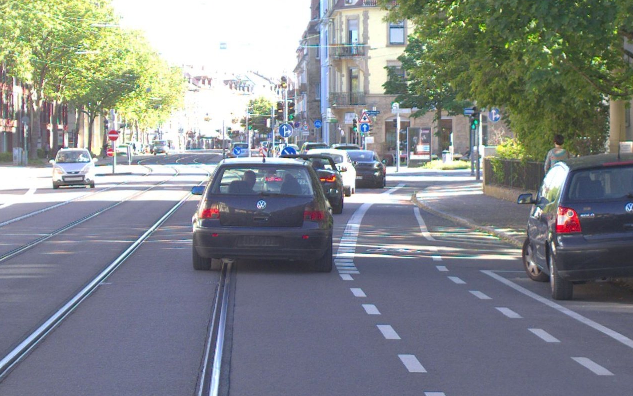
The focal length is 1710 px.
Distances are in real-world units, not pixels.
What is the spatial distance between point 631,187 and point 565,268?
1092 mm

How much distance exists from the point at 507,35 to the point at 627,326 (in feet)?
50.7

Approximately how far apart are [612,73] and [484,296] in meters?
12.6

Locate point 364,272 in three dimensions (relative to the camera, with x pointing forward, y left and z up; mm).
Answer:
(21083, -588, -901)

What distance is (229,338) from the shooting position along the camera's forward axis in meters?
13.9

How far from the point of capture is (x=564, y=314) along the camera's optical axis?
16300 millimetres

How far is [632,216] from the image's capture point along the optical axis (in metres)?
17.2

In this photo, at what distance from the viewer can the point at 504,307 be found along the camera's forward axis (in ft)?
55.0

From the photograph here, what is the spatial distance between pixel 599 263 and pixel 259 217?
14.4ft

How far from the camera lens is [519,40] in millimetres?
30310

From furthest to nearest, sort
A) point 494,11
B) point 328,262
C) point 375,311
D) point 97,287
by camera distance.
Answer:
point 494,11 > point 328,262 > point 97,287 > point 375,311

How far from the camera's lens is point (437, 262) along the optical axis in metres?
23.0

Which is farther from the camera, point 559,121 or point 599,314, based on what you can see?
point 559,121

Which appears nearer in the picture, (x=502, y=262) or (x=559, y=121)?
(x=502, y=262)

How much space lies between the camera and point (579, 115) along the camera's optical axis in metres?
38.9

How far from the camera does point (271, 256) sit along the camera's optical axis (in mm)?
19959

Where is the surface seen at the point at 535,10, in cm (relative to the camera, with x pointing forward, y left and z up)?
(2558, -325, 277)

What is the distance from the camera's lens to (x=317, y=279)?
64.7 feet

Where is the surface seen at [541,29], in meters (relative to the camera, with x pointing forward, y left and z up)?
(29.85, -3.91, 2.91)

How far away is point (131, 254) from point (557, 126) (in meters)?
18.4

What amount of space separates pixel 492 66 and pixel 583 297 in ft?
69.5

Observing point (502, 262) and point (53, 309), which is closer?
point (53, 309)

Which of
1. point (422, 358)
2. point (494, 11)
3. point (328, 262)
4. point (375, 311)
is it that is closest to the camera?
point (422, 358)
